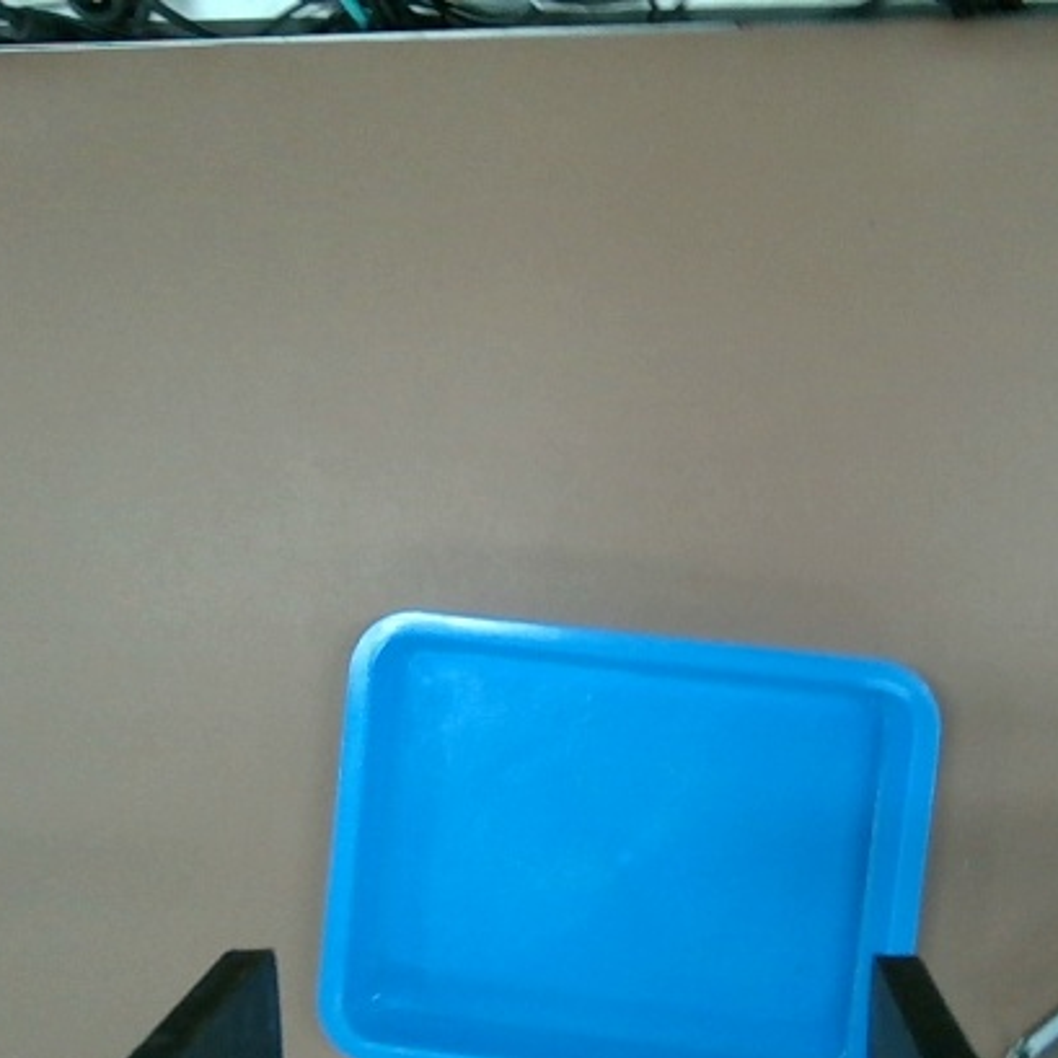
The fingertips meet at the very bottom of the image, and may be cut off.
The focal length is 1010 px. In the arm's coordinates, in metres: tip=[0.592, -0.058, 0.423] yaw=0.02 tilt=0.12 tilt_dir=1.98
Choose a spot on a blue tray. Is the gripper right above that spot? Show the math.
Blue tray: pixel (624, 860)
Where the gripper would land: (653, 752)
Offset right in the picture ≈ -0.018 m
Offset up in the picture ≈ -0.064 m
Picture right, in the arm's axes = (cos(yaw), sin(yaw)) = (cos(0.02), sin(0.02)) = (1.000, 0.020)
Picture up, in the arm's axes = (-sin(yaw), cos(yaw)) = (-0.020, 1.000)
Move = offset right · picture right + offset up · picture up = -0.018 · (1.000, 0.020) + (-0.064) · (-0.020, 1.000) = (-0.017, -0.064) m
New position = tip + move = (0.592, -0.058) + (-0.017, -0.064) = (0.575, -0.122) m
Length of the move = √((-0.017)² + (-0.064)²) = 0.066 m
Lined up (within 0.02 m)? 0.066 ≥ 0.02, so no
